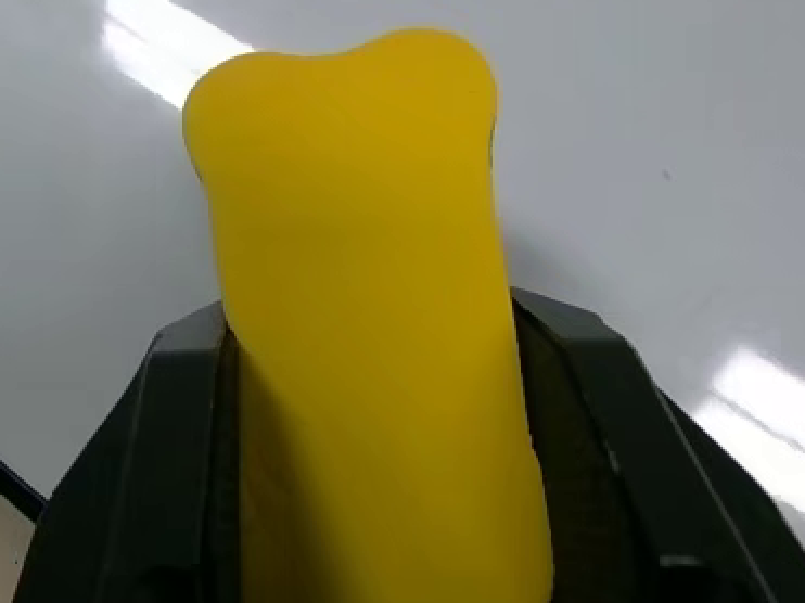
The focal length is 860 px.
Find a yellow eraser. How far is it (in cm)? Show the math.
Pixel: (393, 502)
Edges: (240, 361), (513, 328)
Apparent size = sqrt((513 - 240)^2 + (361 - 328)^2) = 275 px
Real size ≈ 2.7 cm
Distance from the camera = focal length * real size / apparent size = 860 * 2.7 / 275 = 8.4 cm
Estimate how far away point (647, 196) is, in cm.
14.1
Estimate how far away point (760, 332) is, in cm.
13.4
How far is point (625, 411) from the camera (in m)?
0.071
